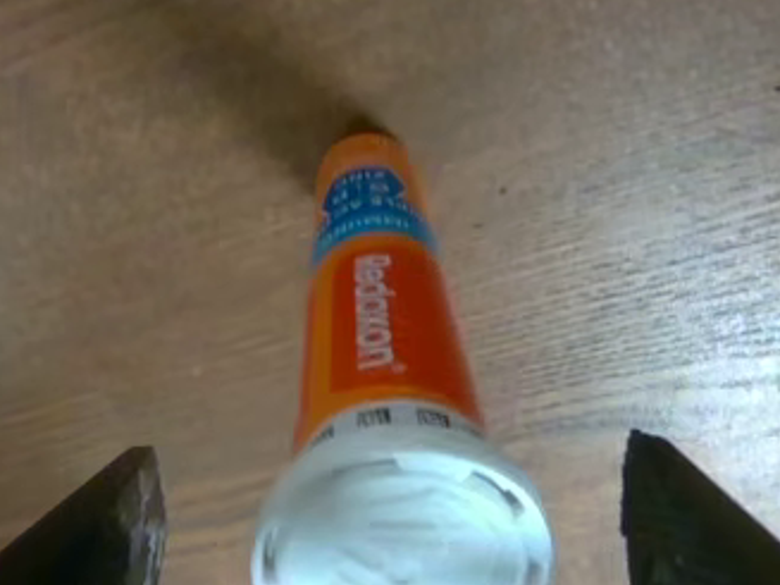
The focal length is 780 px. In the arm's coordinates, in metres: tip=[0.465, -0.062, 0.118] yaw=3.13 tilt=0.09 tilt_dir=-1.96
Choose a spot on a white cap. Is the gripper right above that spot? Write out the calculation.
White cap: pixel (404, 552)
Spot straight below the gripper: (361, 489)
Gap right in the image ~ 0.005 m
Gap up in the image ~ 0.000 m
Image right, in the arm's axes = (cos(yaw), sin(yaw)) = (cos(3.13), sin(3.13)) = (-1.000, 0.012)
Image up, in the arm's axes = (-sin(yaw), cos(yaw)) = (-0.012, -1.000)
Move = gap right * image right + gap up * image up = 0.005 * (-1.000, 0.012) + 0.000 * (-0.012, -1.000) = (-0.005, 0.000) m
New position = tip + move = (0.465, -0.062) + (-0.005, 0.000) = (0.460, -0.062) m
Distance to move = sqrt((-0.005)**2 + 0.000**2) = 0.005 m
Lined up (within 0.02 m)? 0.005 < 0.02, so yes
